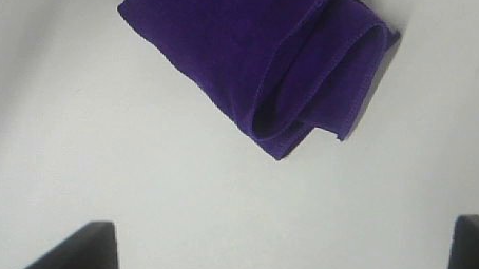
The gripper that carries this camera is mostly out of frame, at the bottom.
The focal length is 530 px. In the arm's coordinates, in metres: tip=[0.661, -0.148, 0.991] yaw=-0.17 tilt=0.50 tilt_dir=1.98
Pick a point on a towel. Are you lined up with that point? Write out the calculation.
Towel: pixel (249, 11)
Where the gripper would land: (376, 183)
Gap right in the picture ≈ -0.077 m
Gap up in the picture ≈ 0.114 m
Picture right, in the arm's axes = (cos(yaw), sin(yaw)) = (cos(-0.17), sin(-0.17)) = (0.986, -0.169)
Picture up, in the arm's axes = (-sin(yaw), cos(yaw)) = (0.169, 0.986)
Move = gap right × picture right + gap up × picture up = -0.077 × (0.986, -0.169) + 0.114 × (0.169, 0.986) = (-0.057, 0.125) m
Goal = tip + move = (0.661, -0.148) + (-0.057, 0.125) = (0.604, -0.023) m
Length of the move = √((-0.057)² + 0.125²) = 0.137 m
Lined up (within 0.02 m)? 0.137 ≥ 0.02, so no
